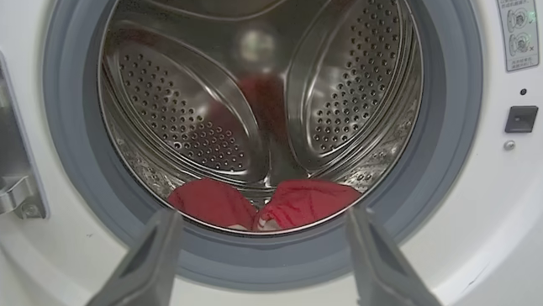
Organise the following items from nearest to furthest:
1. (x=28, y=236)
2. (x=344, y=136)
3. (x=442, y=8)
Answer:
1. (x=442, y=8)
2. (x=28, y=236)
3. (x=344, y=136)

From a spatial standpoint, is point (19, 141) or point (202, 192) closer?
point (19, 141)

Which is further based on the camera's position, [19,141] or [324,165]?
[324,165]

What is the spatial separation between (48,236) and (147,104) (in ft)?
1.276

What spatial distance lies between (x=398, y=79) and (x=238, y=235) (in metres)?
0.427

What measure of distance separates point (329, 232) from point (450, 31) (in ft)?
0.756

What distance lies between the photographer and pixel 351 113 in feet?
2.461

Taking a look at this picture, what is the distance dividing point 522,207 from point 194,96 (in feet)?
1.728

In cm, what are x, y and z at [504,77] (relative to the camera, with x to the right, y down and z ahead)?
(18.3, -5.9, 33.1)

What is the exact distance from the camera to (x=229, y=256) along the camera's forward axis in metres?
0.409

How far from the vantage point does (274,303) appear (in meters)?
0.413

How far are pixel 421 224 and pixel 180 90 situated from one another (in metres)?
0.482

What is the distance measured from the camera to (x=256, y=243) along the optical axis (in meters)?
0.447

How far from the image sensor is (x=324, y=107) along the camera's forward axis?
74.2cm

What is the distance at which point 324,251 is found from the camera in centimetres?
40.2

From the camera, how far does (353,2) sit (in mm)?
681

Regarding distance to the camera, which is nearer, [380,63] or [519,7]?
[519,7]

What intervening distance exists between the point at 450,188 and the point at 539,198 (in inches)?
2.97

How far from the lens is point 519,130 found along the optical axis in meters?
0.347

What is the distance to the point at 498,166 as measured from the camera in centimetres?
36.1

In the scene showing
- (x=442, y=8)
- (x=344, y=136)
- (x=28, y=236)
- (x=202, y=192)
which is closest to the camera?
(x=442, y=8)

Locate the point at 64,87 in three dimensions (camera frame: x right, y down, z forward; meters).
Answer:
(-0.158, -0.049, 0.322)

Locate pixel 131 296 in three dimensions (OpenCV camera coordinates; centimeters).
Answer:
(-2.8, 2.9, 8.0)
